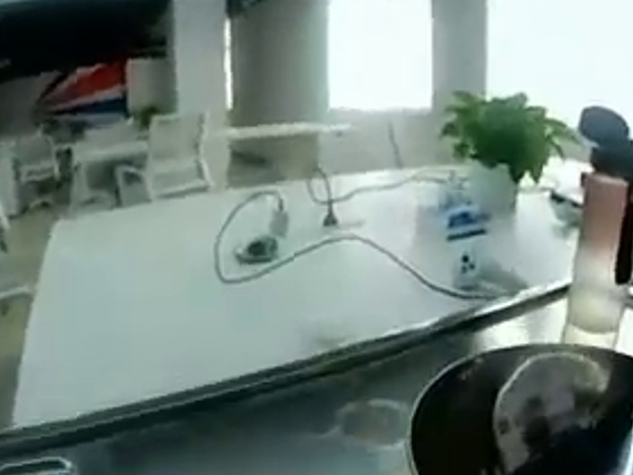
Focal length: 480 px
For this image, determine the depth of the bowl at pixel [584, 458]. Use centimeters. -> 23.8 cm.
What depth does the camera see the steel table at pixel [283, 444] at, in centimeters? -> 34.7 cm.
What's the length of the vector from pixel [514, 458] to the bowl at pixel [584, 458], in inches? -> 1.9 in.
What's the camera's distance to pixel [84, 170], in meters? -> 3.456 m.
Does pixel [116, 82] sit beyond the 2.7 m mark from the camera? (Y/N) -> Y.
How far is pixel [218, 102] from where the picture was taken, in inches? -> 220.1 in.
